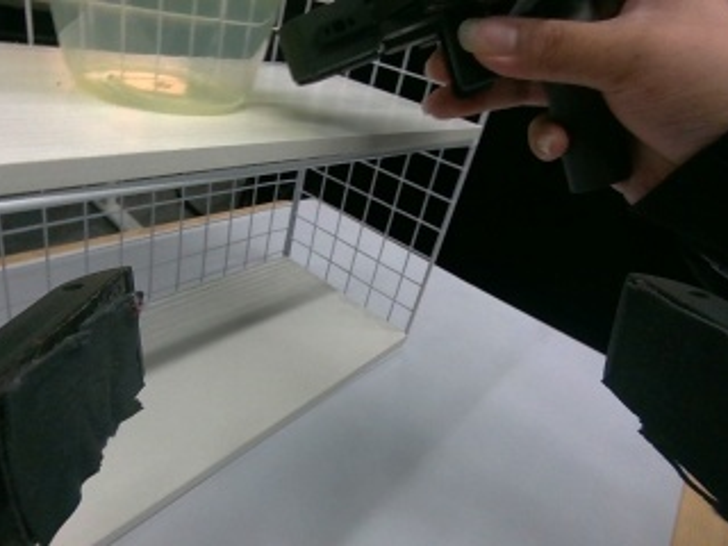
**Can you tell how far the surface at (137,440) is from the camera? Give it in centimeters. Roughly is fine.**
Around 27 centimeters.

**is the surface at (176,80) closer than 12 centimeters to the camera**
No.

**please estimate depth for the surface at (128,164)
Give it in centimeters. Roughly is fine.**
Around 15 centimeters.

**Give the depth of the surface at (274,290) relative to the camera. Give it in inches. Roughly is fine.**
Around 17 inches.

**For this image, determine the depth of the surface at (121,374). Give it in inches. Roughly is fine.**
Around 3 inches.

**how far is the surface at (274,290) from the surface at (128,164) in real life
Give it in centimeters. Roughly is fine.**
Around 30 centimeters.

